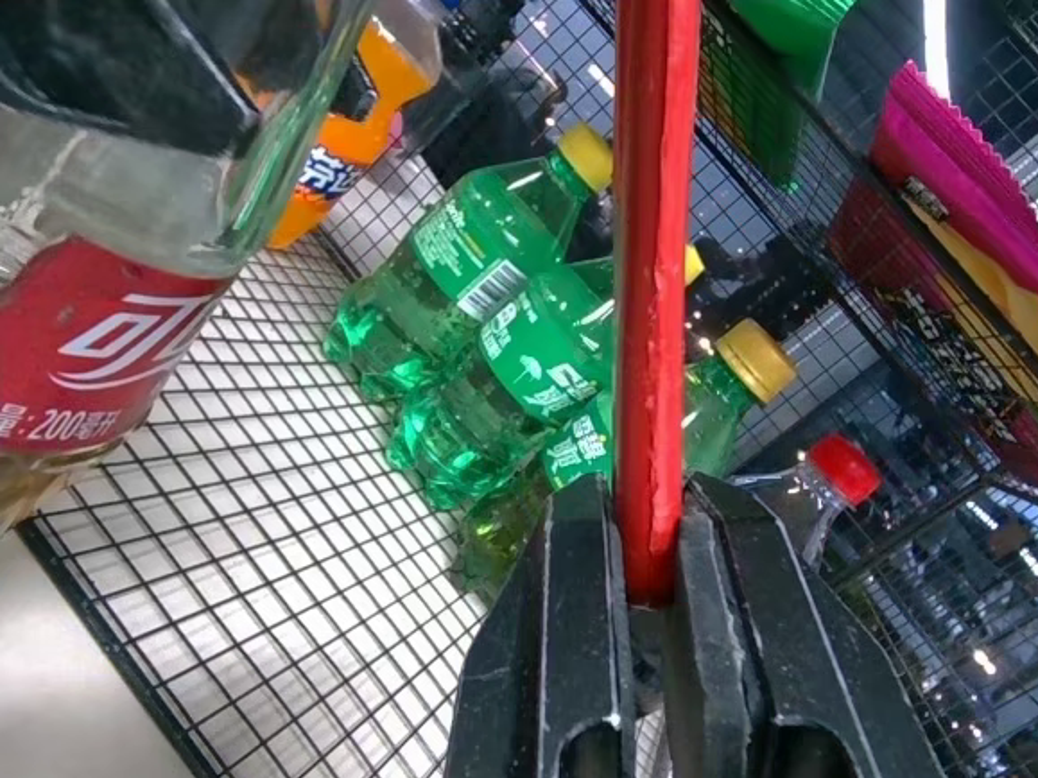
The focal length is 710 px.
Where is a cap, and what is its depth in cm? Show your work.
Position in the image: (755, 357)
Edges: (732, 330), (782, 388)
Size in the image = sqrt((782 - 732)^2 + (388 - 330)^2) = 77 px
Real size: about 2.9 cm
Distance from the camera = focal length * real size / size in the image = 710 * 2.9 / 77 = 26.7 cm
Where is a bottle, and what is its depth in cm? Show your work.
Position in the image: (504, 223)
Edges: (354, 366), (599, 137)
Size in the image = sqrt((599 - 354)^2 + (366 - 137)^2) = 335 px
Real size: about 15.4 cm
Distance from the camera = focal length * real size / size in the image = 710 * 15.4 / 335 = 32.6 cm
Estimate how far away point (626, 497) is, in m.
0.076
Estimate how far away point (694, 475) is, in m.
0.093
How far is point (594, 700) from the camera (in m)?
0.059
